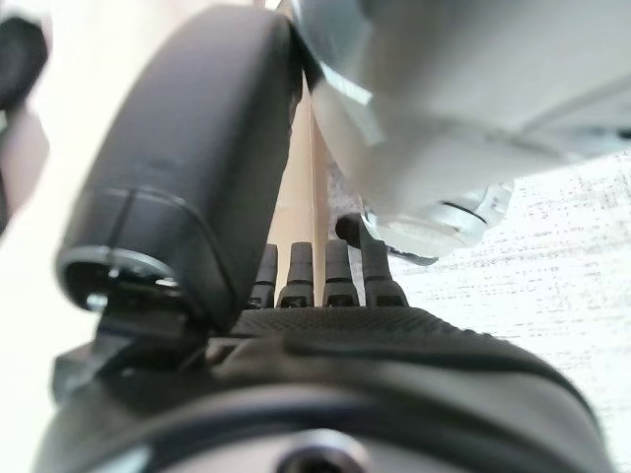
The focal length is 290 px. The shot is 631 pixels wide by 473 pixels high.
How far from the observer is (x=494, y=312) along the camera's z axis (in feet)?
1.795

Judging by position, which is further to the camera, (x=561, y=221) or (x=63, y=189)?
(x=561, y=221)

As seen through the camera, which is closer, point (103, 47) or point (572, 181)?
point (103, 47)

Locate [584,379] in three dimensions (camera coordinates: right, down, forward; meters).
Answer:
(0.488, 0.243, 0.488)

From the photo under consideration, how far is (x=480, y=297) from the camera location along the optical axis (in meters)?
0.558

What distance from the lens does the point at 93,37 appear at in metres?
0.352

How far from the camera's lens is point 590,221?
20.12 inches

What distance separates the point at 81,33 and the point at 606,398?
36.45 inches

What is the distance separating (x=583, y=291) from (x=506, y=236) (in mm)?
144

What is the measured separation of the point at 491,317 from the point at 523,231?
0.169 m

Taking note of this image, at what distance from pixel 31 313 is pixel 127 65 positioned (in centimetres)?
29.2

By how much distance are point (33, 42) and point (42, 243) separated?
0.228 m

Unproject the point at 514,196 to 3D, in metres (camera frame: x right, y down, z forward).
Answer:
(0.416, -0.071, 0.557)

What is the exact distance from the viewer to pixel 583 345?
493 millimetres

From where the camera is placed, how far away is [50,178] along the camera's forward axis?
12.06 inches

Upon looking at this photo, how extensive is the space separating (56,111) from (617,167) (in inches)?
33.17

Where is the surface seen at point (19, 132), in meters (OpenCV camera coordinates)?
(-0.281, -0.106, 0.306)

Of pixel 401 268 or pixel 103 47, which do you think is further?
pixel 401 268

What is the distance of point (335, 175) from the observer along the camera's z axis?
0.620 meters

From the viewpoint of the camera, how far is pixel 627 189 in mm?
497

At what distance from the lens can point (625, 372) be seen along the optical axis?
1.533ft
